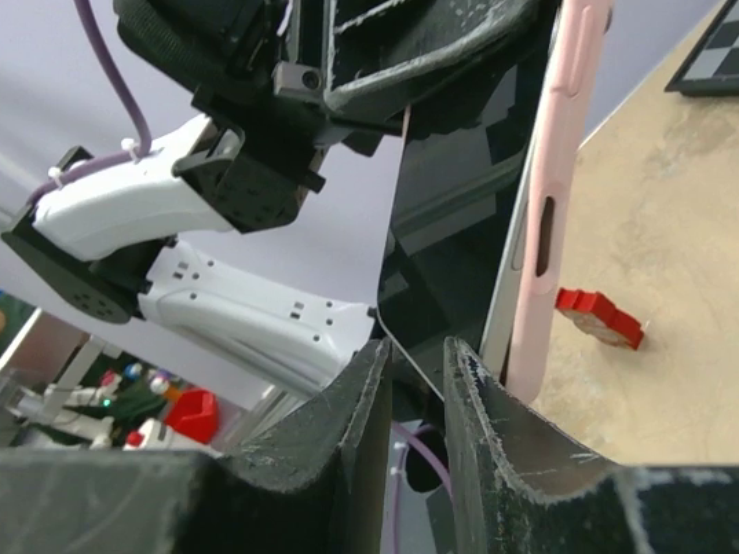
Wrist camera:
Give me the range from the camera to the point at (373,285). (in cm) 86.0
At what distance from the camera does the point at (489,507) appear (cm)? 7.2
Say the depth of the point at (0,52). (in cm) 76.1
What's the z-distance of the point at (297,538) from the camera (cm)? 5.1
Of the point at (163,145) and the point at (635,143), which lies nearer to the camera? point at (163,145)
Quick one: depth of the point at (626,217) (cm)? 57.1
